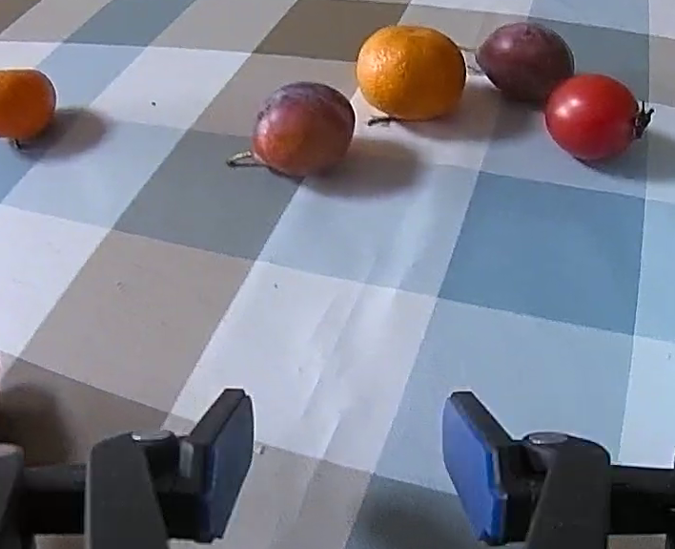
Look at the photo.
[request] Judging from the image, how far is the spot at pixel column 511, row 110 from the tomato at column 594, row 117?
A) 3 centimetres B) 5 centimetres
[reply] B
[request] Judging from the image, how far is the dark plum at column 524, row 62 from the spot at pixel column 263, row 74?
A) 26 centimetres B) 6 centimetres C) 13 centimetres
[reply] C
[request] Judging from the image, how far is the larger mandarin at column 410, row 72 from the purple plum at column 303, row 129?
A) 3 centimetres B) 5 centimetres
[reply] B
[request] Judging from the image, how far is the spot at pixel column 220, row 349 from the spot at pixel column 354, row 219?
A) 15 centimetres B) 7 centimetres C) 74 centimetres D) 34 centimetres
[reply] B
[request] Judging from the image, how far is the spot at pixel column 323, row 264 from the spot at pixel column 531, row 457?
A) 25 centimetres B) 15 centimetres C) 41 centimetres
[reply] B
[request] Does the spot at pixel column 263, row 74 fall at a range of less than 60 centimetres from the camera?
A) Yes B) No
[reply] A
[request] How far does the camera sit from the dark plum at column 524, row 62?
A) 13 centimetres B) 27 centimetres
[reply] B
[request] Is the tomato at column 594, row 117 in excess of 11 centimetres from the lens?
A) Yes B) No
[reply] A
